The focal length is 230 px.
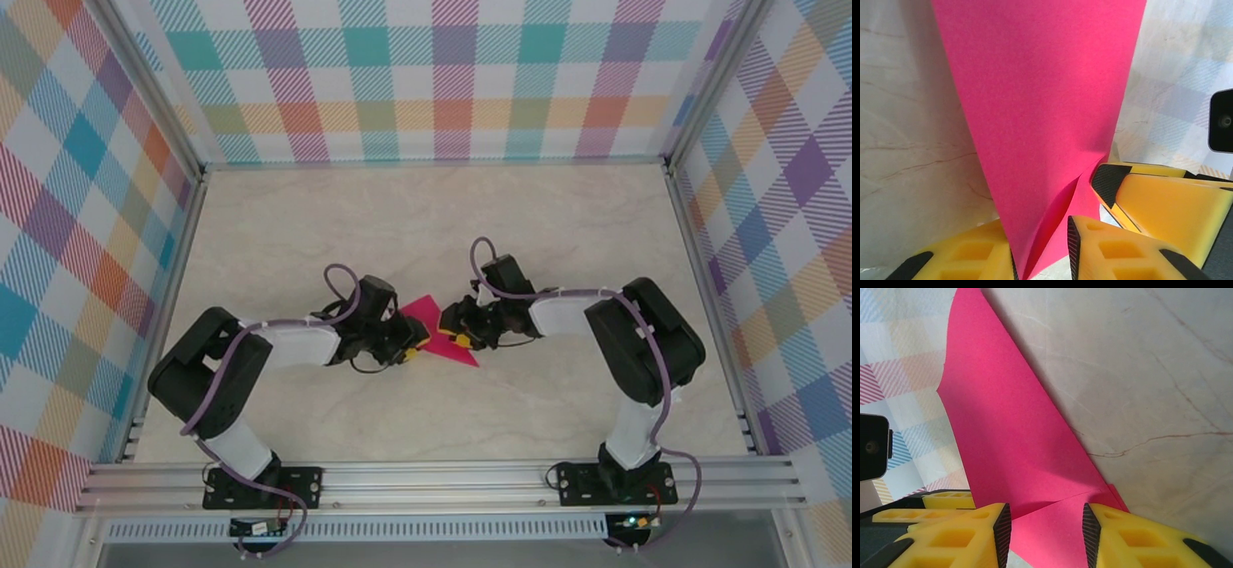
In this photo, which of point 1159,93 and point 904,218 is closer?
point 904,218

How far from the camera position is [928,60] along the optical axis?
5.4 cm

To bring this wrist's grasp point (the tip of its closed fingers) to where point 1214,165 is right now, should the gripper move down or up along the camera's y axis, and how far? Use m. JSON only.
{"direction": "down", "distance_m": 0.027}

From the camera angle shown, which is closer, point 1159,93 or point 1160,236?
point 1160,236

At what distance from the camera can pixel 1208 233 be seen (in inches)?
3.26

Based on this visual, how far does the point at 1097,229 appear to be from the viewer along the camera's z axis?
7.5 centimetres

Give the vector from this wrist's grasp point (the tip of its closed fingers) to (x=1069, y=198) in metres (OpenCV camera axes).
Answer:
(0.012, -0.006, 0.024)

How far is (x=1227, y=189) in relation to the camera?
0.087 metres

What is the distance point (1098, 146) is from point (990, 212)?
67 millimetres

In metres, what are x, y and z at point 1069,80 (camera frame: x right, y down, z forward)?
(0.010, -0.023, 0.086)

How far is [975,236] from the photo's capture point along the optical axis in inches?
2.82

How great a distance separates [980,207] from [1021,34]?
2.45 inches

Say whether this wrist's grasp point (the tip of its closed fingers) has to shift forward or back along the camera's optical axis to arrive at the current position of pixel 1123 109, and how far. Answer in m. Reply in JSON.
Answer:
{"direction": "forward", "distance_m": 0.041}

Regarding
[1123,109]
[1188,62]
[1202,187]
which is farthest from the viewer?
[1188,62]

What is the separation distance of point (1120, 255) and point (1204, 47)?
198 millimetres

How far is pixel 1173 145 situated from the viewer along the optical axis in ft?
0.851

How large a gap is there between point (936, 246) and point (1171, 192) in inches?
3.45

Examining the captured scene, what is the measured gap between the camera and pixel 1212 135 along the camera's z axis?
0.159 metres

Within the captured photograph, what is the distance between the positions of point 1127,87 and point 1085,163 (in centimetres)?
4.8

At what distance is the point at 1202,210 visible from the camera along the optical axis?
85mm

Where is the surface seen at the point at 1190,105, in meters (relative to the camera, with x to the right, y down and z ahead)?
(0.153, -0.037, 0.236)

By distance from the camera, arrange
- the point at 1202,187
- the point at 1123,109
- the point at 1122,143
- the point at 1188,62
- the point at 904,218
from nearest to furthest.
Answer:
the point at 904,218 → the point at 1202,187 → the point at 1123,109 → the point at 1122,143 → the point at 1188,62

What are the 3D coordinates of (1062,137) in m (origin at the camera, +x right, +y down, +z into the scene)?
(0.008, -0.001, 0.096)

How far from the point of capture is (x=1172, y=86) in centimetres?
17.5

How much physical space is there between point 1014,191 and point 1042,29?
0.179ft

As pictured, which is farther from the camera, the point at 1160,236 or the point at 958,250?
the point at 1160,236

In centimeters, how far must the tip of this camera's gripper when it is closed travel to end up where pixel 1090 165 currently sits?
4.8
